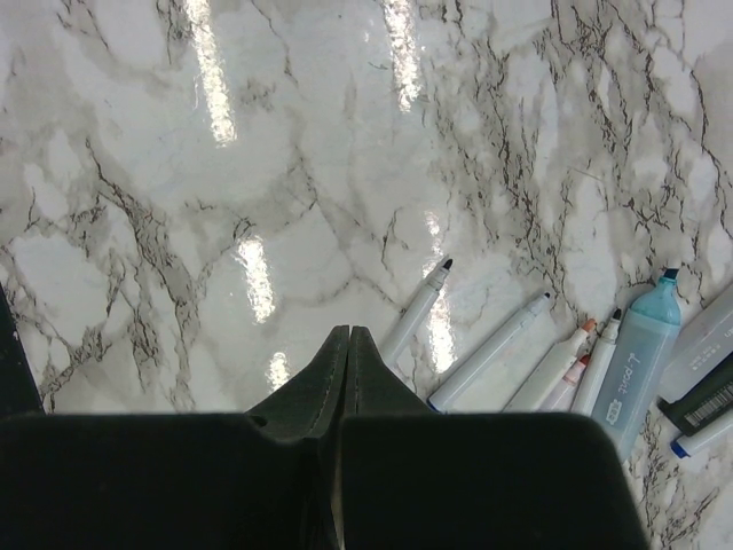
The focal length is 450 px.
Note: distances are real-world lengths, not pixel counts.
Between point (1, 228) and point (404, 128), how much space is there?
0.647 feet

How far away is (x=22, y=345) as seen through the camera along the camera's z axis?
0.743 ft

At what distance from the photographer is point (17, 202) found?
210mm

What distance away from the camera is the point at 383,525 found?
2.9cm

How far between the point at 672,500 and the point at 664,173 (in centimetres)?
18.7

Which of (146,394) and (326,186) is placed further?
(146,394)

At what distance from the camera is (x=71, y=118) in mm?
201

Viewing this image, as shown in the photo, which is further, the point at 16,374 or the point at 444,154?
the point at 16,374

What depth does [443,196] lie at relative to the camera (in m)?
0.213

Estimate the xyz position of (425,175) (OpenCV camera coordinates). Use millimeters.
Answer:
(26, -47, 211)

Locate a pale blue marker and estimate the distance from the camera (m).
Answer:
[639, 356], 0.217 m

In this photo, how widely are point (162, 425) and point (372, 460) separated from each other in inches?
0.64

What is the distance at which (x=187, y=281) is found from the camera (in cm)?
22.0

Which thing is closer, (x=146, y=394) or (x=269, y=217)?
(x=269, y=217)

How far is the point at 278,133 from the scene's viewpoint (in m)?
0.205

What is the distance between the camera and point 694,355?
221 millimetres

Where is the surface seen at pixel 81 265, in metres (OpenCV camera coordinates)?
(-0.140, -0.006, 0.217)

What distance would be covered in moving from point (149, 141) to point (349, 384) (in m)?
0.169
